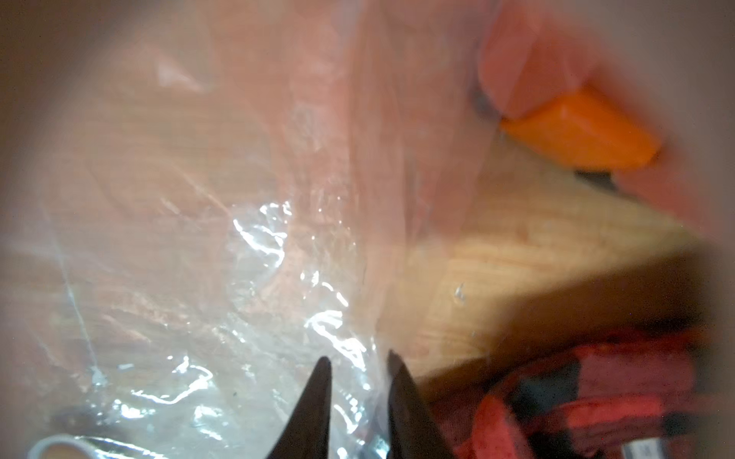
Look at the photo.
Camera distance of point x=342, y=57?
~4.7 in.

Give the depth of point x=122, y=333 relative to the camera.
~6.2 in.

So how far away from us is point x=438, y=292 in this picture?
~5.5 in.

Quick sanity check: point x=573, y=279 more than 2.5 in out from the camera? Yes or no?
Yes.

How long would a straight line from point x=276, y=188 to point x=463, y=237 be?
~3.9 in.

